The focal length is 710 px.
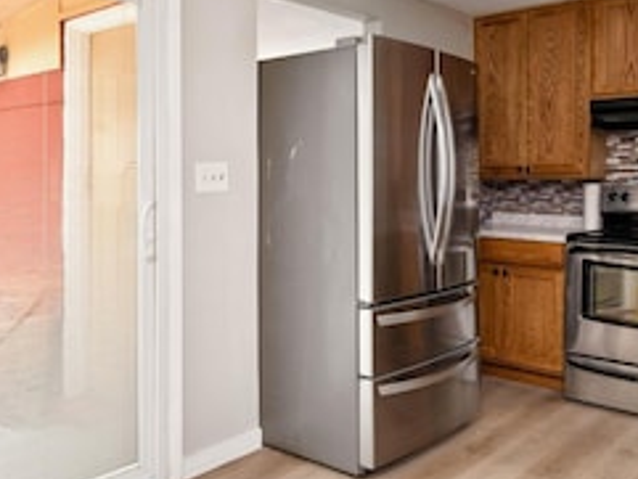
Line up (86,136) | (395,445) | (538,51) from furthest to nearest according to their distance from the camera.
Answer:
(538,51) → (395,445) → (86,136)

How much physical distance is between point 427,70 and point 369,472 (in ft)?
5.77

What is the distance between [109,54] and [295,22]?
7.96ft

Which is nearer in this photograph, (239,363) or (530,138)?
(239,363)

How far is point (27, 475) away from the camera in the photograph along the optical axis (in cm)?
253

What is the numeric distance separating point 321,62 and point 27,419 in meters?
1.78

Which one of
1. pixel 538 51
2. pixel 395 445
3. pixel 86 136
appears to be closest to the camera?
pixel 86 136

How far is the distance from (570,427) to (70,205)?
2.56 metres

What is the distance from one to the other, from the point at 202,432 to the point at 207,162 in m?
1.12

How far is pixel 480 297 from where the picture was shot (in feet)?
14.5

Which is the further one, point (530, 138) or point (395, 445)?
point (530, 138)

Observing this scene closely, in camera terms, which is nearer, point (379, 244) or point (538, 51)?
point (379, 244)

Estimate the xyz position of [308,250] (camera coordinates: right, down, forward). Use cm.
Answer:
(-4, 3, 316)

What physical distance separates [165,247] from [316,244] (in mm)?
670

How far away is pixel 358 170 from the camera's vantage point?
297 cm

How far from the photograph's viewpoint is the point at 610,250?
3.78 m

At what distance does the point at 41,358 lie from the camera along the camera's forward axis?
2.52m

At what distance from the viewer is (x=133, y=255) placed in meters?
2.77

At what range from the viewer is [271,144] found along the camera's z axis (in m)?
3.26

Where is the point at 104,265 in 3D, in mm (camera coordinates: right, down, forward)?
(-795, 85, 2684)

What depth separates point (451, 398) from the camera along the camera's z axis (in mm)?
3422

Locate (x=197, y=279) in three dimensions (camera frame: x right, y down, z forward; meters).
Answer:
(-0.50, 0.15, 2.99)

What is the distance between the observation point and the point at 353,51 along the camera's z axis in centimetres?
292
